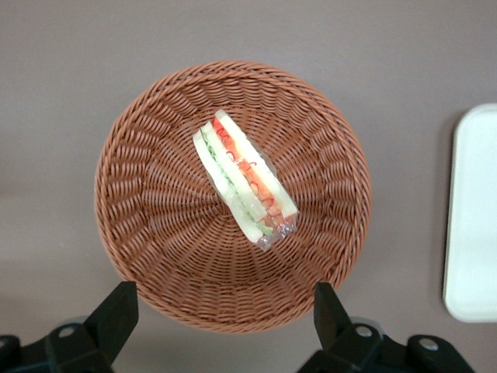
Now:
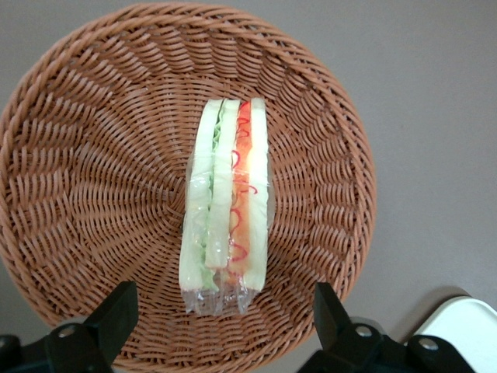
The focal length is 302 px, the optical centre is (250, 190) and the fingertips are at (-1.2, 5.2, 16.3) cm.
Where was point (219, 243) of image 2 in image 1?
[253, 204]
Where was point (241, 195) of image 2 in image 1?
[248, 172]
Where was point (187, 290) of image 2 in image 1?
[256, 241]
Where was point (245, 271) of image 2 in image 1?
[280, 208]
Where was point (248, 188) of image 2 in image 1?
[250, 165]
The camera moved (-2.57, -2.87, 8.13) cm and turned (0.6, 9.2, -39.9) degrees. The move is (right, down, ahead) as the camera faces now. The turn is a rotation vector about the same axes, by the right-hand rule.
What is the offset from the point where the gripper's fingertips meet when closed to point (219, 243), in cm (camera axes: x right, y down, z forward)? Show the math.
In image 1: (253, 204)
Lens distortion: small
Corrected for the turn = (253, 204) rotated by (-0.6, -9.2, 39.9) degrees = (197, 189)
Shift in y = 189 - 243 = -54 px
Pixels from centre = 189 - 190 = -1 px
Depth = (focal length × move down - pixels from centre × move ahead) / shift = (302 × (-2.87) - (-1) × 8.13) / (-54) = (-866.74 - (-8.13)) / (-54) = -858.61 / (-54) = 15.9 cm
Right of the camera = (x - centre x) × depth / focal length = (219 - 250) × 15.9 / 302 = -1.6 cm
Down from the camera = (y - centre y) × depth / focal length = (243 - 190) × 15.9 / 302 = 2.8 cm
From the fingertips = (right, down, depth) - fingertips = (-1.6, 2.8, 15.9) - (-1.2, 5.2, 16.3) = (-0.4, -2.4, -0.4) cm
Between the fingers? no
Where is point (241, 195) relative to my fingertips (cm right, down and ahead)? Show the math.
In image 1: (248, 172)
Lens distortion: small
Corrected for the turn = (248, 172) rotated by (-0.6, -9.2, 39.9) degrees = (214, 161)
Shift in y = 161 - 195 = -34 px
Pixels from centre = 161 - 190 = -29 px
Depth = (focal length × move down - pixels from centre × move ahead) / shift = (302 × (-2.87) - (-29) × 8.13) / (-34) = (-866.74 - (-235.77)) / (-34) = -630.97 / (-34) = 18.6 cm
Right of the camera = (x - centre x) × depth / focal length = (241 - 250) × 18.6 / 302 = -0.6 cm
Down from the camera = (y - centre y) × depth / focal length = (195 - 190) × 18.6 / 302 = 0.3 cm
From the fingertips = (right, down, depth) - fingertips = (-0.6, 0.3, 18.6) - (-1.2, 5.2, 16.3) = (0.6, -4.9, 2.3) cm
Between the fingers? no
